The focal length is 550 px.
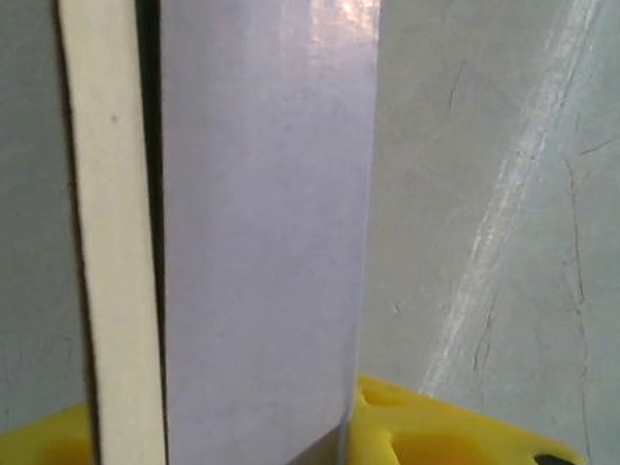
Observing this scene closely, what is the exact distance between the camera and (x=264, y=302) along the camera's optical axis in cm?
6.3

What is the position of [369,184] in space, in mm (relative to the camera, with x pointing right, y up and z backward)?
(7, 6, -65)

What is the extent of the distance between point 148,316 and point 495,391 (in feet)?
0.62

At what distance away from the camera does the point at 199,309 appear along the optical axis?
0.06 m

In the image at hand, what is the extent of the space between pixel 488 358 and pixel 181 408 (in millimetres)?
174

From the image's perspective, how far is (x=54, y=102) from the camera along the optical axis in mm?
183

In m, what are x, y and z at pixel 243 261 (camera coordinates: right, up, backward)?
(-0.007, -0.003, -0.061)

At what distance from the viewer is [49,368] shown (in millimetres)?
204

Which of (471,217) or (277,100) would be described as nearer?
(277,100)

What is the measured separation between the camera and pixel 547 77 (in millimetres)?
194

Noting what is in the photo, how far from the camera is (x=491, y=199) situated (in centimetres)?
20.2

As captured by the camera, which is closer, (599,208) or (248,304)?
(248,304)

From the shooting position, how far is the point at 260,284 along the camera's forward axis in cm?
6.2

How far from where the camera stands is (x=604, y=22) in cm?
19.2

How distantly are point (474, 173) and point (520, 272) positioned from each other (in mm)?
41

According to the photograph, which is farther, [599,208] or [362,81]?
[599,208]

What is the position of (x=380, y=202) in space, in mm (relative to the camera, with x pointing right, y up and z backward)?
(25, 11, -199)

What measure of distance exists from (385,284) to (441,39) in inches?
3.49

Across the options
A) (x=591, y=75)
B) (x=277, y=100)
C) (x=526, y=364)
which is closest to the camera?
(x=277, y=100)

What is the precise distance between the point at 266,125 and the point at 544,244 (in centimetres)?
17.4

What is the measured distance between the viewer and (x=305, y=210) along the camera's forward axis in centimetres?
6.3

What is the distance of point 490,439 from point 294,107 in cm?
4.7

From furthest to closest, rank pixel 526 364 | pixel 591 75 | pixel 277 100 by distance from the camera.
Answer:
1. pixel 526 364
2. pixel 591 75
3. pixel 277 100
